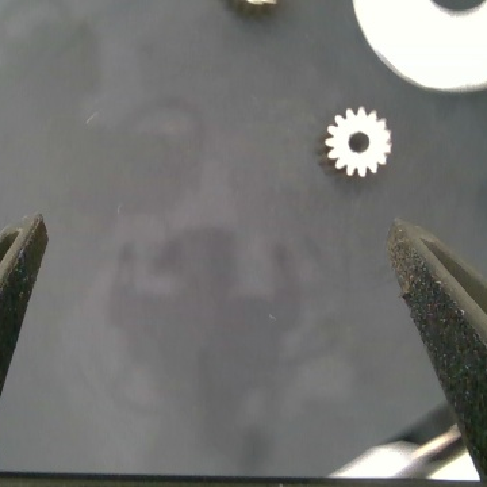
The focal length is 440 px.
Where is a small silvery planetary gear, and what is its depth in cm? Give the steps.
Pixel: (356, 148)
Edges: (336, 164), (381, 119)
Apparent span = sqrt((381 - 336)^2 + (164 - 119)^2) = 64 px
Real span: about 4.2 cm
Depth = focal length * real span / apparent span = 440 * 4.2 / 64 = 28.9 cm
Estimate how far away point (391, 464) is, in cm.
31.4
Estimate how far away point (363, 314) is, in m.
0.313
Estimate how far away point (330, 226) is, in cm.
31.0
